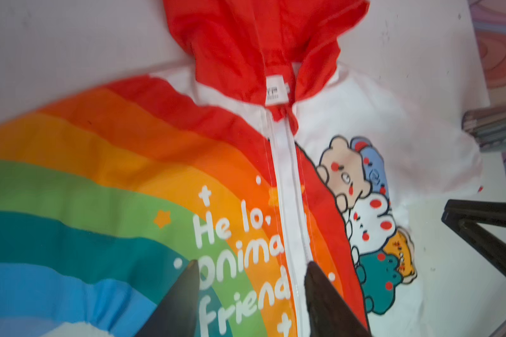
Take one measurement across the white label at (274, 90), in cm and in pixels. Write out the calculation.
Real size ≈ 3.3 cm
Endpoints: (273, 75), (276, 104)
Size in the image = √((276 - 273)² + (104 - 75)²) = 29 px
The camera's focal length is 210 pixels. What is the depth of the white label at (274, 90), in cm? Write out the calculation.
Depth = focal length · real size / size in the image = 210 · 3.3 / 29 = 23.9 cm
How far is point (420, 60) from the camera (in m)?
0.388
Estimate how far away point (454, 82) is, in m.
0.422
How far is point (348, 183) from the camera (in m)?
0.281
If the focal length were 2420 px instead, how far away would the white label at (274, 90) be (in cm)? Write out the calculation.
Depth = focal length · real size / size in the image = 2420 · 3.3 / 29 = 275.4 cm
